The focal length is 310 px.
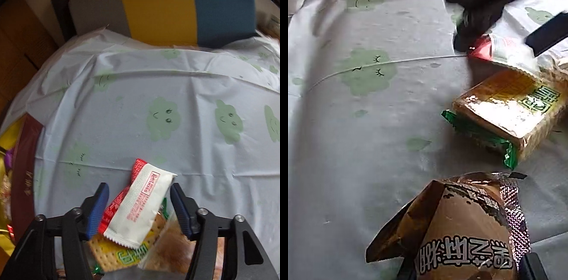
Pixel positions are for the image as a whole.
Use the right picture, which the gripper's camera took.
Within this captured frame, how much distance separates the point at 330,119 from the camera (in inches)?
7.65

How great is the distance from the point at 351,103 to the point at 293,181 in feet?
0.223

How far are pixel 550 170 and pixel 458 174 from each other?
0.167 feet

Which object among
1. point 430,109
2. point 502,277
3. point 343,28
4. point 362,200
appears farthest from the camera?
point 343,28

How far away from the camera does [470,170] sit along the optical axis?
0.521 feet

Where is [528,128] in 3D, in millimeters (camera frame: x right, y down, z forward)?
(53, -7, 156)

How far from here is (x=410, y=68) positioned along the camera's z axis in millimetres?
231

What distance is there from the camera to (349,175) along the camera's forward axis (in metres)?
0.160

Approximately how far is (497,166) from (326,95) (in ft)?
0.431

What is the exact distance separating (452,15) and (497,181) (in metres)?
0.243

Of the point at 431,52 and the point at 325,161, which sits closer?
the point at 325,161

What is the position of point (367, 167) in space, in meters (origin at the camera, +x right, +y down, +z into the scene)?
(-0.033, 0.014, 0.163)

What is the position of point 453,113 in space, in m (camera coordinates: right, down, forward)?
(0.014, -0.015, 0.168)

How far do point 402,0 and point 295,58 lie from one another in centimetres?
15.0

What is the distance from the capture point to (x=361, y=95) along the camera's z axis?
0.209 meters

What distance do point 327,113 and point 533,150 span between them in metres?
0.134

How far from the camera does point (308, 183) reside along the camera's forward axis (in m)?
0.159

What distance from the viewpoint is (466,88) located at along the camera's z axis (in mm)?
213

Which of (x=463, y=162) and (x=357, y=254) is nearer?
(x=357, y=254)

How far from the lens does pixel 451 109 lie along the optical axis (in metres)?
0.170

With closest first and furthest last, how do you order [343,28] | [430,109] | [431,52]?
[430,109], [431,52], [343,28]

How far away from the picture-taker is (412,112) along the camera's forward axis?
0.194 meters
